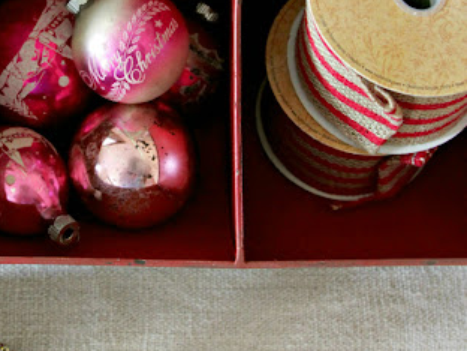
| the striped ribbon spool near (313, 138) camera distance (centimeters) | 52.7 |
